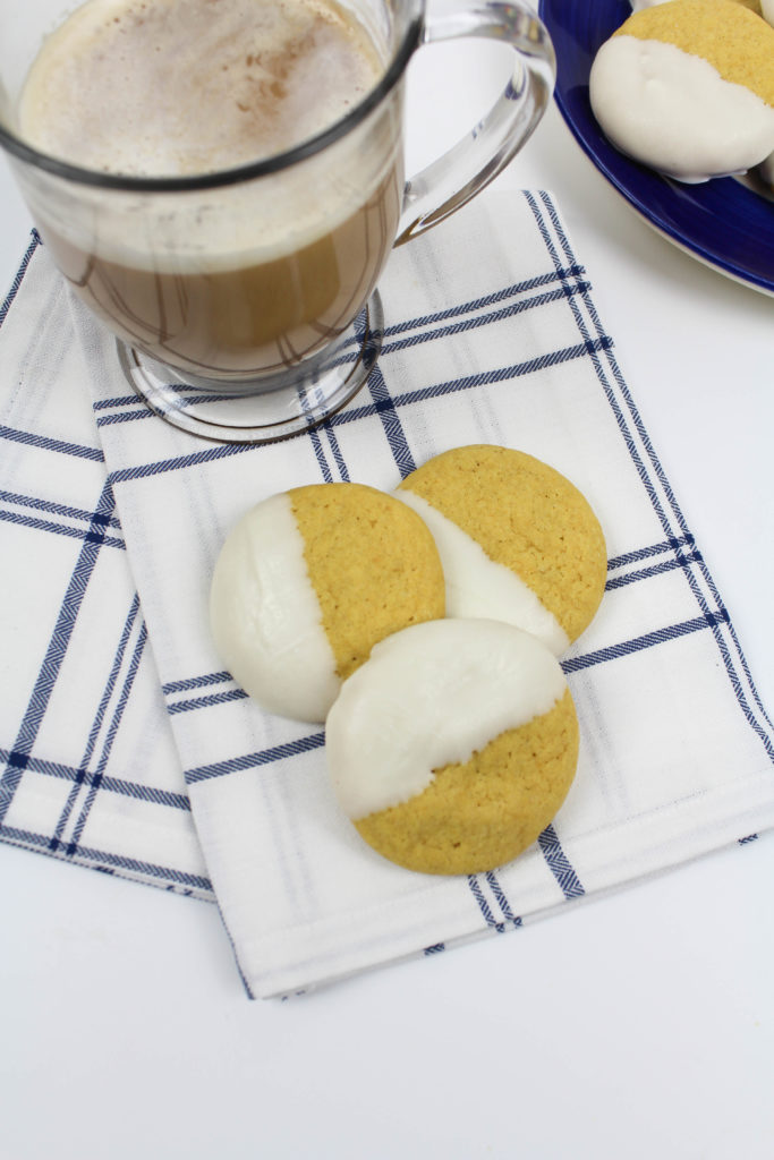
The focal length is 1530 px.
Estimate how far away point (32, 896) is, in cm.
38.4
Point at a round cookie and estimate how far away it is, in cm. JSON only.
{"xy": [453, 744], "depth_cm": 36.2}
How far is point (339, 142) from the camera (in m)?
0.325
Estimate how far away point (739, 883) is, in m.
0.389
